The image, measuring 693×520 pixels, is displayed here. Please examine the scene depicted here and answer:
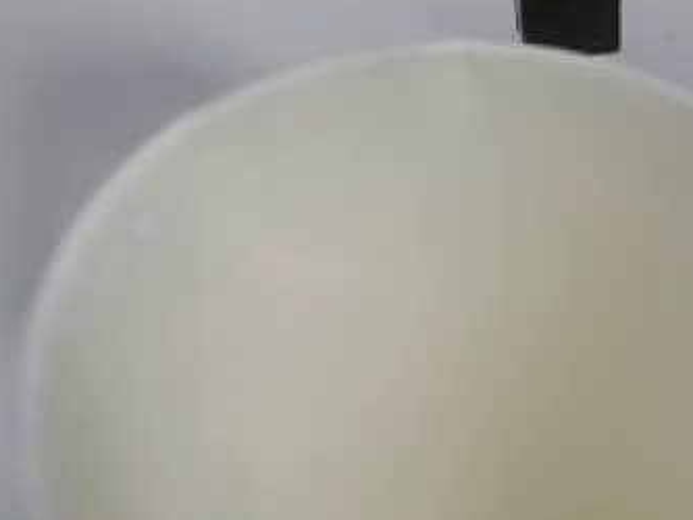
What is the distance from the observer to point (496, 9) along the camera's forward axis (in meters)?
0.351

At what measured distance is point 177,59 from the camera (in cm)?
33.4

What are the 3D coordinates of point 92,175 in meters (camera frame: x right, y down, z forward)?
(-0.070, -0.024, 0.297)

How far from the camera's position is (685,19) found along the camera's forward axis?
356mm

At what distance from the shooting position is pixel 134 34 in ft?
1.130

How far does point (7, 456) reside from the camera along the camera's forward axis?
23.4 cm

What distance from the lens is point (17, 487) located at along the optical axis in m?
0.229

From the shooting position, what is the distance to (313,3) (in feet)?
1.165

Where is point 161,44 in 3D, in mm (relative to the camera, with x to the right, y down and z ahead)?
(-59, -70, 340)

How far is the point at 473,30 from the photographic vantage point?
13.50 inches

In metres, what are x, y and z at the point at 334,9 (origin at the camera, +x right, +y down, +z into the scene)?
(-0.004, -0.086, 0.353)

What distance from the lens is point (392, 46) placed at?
0.337m
